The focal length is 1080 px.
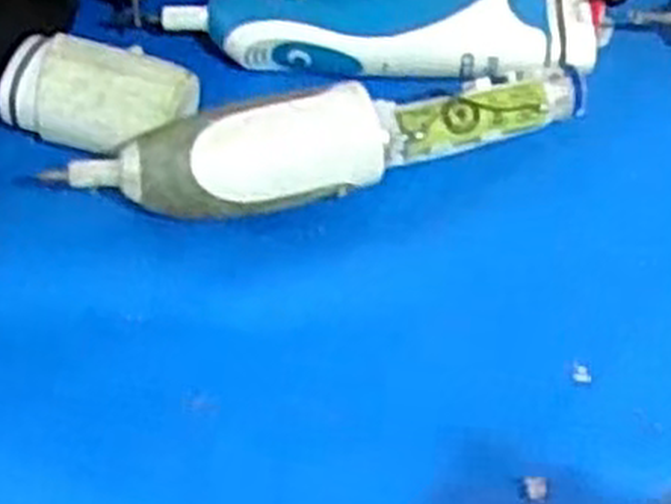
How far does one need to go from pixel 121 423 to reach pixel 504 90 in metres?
0.158

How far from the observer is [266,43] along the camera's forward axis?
35.9 cm

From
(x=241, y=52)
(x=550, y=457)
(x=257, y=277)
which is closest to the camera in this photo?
(x=550, y=457)

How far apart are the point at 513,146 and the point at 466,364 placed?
8.6 cm

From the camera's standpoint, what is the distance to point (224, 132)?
12.07 inches

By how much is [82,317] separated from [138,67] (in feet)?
0.267

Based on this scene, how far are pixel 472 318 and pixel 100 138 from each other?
0.124 m

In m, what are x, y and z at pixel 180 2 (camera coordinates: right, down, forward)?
(-0.055, -0.088, 0.381)

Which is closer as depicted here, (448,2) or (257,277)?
(257,277)

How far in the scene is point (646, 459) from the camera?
11.11 inches

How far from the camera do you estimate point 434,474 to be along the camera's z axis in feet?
0.910

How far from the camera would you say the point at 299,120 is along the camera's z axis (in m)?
0.311

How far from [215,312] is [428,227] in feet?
0.232

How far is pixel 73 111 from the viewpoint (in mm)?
327

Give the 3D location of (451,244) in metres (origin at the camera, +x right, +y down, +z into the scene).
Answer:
(0.035, -0.002, 0.327)

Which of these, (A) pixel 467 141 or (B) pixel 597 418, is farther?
(A) pixel 467 141

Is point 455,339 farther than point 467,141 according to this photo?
No

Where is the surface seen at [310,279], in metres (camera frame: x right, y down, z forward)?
(-0.007, 0.008, 0.317)

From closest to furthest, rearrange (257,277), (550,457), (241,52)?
(550,457) < (257,277) < (241,52)

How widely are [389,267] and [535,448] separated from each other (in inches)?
2.80

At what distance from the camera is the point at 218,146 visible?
30.6cm

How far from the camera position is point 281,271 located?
318mm

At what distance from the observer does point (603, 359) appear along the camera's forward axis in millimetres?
304
